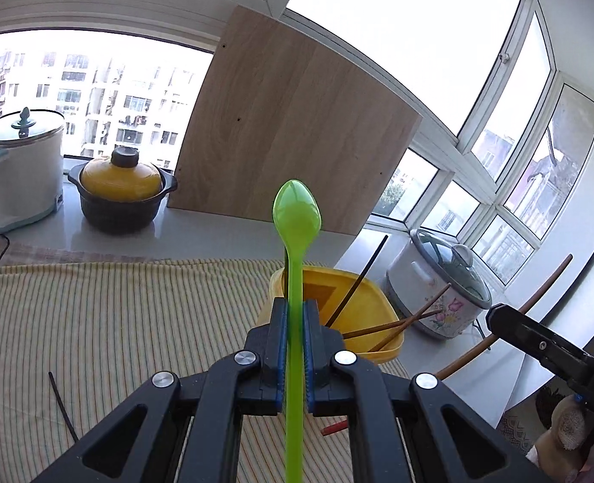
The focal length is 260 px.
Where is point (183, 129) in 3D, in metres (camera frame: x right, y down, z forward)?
(-0.246, -0.242, 0.498)

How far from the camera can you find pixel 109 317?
0.831ft

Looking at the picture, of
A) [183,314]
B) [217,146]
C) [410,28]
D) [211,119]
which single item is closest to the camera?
[183,314]

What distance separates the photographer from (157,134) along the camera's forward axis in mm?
482

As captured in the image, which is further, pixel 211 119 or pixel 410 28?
pixel 410 28

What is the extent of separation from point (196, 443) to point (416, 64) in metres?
0.90

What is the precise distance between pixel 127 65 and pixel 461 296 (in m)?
0.81

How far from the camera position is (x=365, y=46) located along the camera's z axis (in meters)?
0.53

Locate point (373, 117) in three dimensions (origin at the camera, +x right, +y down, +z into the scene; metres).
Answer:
(0.184, -0.293, 0.561)

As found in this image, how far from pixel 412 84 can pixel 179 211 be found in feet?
2.46

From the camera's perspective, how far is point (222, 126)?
438 mm

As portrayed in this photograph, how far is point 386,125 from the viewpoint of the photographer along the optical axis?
590mm

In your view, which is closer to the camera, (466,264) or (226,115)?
(226,115)

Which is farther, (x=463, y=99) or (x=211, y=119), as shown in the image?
(x=463, y=99)

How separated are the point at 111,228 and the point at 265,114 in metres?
0.34

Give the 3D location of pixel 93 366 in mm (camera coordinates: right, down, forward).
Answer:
(-219, 136, 197)

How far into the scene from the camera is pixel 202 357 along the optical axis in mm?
283

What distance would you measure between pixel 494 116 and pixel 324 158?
1.01m

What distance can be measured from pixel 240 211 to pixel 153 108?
11.96 inches

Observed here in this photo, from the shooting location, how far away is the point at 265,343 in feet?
0.30

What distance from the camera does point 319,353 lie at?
0.269ft

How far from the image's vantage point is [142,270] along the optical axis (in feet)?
1.09

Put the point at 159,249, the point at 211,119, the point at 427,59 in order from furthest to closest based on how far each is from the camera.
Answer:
the point at 427,59
the point at 211,119
the point at 159,249
